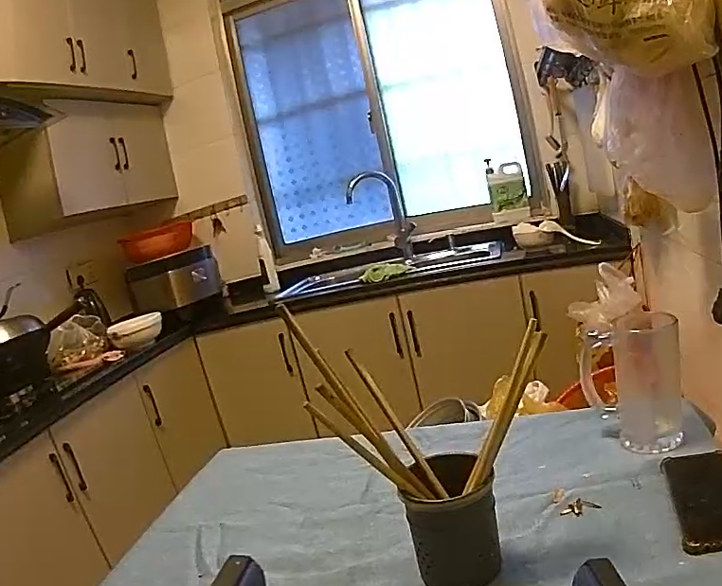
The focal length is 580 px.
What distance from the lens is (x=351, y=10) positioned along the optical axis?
223.4cm

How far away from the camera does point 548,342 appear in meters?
1.651

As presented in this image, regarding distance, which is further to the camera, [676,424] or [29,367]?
[29,367]

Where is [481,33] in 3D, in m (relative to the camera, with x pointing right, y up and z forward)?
(0.450, 1.065, 2.156)

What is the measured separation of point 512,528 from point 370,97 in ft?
6.771

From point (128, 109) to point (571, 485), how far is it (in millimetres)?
2197

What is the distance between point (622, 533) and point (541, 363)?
1242 mm

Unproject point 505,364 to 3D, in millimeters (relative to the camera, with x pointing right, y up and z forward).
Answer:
(431, -210, 1699)

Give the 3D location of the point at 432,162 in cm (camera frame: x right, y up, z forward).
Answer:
(27.7, 53.3, 231.0)

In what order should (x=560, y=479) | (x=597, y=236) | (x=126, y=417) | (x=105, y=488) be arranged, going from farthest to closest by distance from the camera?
(x=597, y=236) → (x=126, y=417) → (x=105, y=488) → (x=560, y=479)

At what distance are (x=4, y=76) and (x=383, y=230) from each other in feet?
5.116

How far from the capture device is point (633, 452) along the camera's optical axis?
0.599 meters

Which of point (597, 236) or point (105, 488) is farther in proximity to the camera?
point (597, 236)

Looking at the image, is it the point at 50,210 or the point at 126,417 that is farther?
the point at 50,210

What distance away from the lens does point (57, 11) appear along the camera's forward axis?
1.639 m

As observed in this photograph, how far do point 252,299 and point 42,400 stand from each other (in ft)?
3.095

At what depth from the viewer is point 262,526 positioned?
624 mm

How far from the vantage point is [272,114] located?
8.036 ft

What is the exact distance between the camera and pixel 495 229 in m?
2.170

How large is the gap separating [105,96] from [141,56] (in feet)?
0.961

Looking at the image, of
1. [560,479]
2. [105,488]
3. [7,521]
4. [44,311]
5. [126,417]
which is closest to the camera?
[560,479]

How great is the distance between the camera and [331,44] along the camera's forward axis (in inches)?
91.52

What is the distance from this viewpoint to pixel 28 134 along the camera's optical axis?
171.0cm
